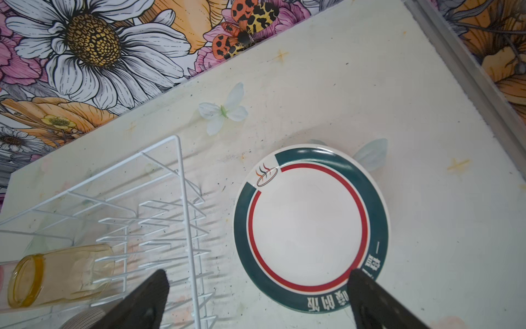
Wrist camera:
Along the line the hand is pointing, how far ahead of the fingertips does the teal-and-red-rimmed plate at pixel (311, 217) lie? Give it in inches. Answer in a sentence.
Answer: For the fingertips to be even with the teal-and-red-rimmed plate, the arm must advance 5 inches.
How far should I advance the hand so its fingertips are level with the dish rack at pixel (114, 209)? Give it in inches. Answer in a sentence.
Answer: Looking down the gripper's axis, the fingertips are behind the dish rack by 10 inches.
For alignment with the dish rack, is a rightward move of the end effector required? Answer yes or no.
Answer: No.
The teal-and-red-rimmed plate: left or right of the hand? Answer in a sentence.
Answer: Relative to the gripper, the teal-and-red-rimmed plate is on the right.
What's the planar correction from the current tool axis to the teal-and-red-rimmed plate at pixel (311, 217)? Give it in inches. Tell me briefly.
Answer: Move 3 inches to the right and 3 inches down.
